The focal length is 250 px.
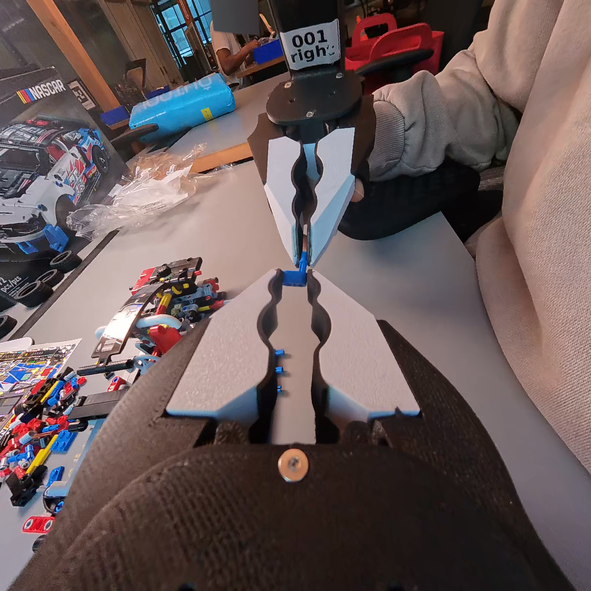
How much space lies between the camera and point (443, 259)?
0.237 meters

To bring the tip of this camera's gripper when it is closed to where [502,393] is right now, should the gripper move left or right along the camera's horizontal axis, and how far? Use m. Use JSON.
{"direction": "right", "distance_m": 0.129}

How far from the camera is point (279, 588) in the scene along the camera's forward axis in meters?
0.036

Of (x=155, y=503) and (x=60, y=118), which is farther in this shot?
(x=60, y=118)

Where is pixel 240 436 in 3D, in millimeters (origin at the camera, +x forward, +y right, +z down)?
(58, -13, 33)

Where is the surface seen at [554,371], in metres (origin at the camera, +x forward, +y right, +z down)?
(0.138, 0.143, 0.042)

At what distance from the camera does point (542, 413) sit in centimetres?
14.0

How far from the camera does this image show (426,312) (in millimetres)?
206

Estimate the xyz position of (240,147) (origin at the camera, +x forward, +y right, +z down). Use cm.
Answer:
(58.5, -13.0, -34.9)

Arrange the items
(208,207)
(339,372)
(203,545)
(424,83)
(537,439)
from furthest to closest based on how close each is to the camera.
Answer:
(208,207), (424,83), (537,439), (339,372), (203,545)

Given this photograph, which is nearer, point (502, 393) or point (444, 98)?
point (502, 393)

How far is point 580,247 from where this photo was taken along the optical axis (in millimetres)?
129

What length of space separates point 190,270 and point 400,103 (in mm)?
263

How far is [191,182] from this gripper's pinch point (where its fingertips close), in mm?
508

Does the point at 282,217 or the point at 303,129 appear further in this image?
the point at 303,129

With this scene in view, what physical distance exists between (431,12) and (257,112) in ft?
2.532

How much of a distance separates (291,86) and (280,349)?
8.41 inches

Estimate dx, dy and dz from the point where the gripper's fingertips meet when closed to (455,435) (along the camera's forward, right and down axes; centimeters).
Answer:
(-9.3, 3.8, 4.8)

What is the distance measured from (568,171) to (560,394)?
4.68 inches

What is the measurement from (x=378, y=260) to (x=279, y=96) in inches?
6.66

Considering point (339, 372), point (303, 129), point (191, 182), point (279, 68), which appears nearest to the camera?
point (339, 372)

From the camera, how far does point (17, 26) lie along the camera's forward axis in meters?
3.128

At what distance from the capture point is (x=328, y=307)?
102 mm

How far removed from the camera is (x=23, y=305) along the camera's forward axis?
0.425 meters

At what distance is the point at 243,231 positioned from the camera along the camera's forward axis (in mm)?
384

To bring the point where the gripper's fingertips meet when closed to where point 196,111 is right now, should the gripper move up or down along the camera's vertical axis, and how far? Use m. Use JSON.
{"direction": "up", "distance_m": 0.656}

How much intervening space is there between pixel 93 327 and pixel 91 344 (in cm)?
3.5
